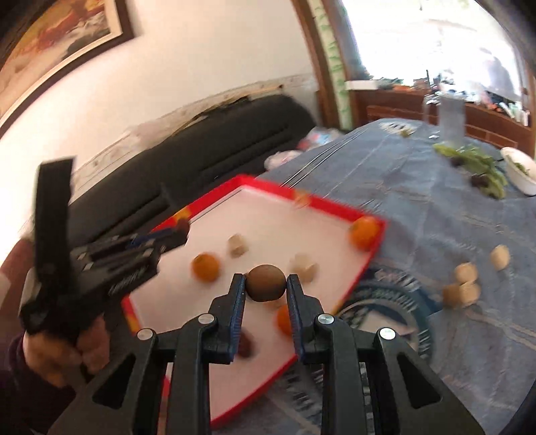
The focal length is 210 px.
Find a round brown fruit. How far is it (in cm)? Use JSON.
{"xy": [266, 282], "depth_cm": 11.2}
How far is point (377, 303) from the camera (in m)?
0.16
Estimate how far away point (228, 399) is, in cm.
11.6
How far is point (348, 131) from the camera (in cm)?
112.9
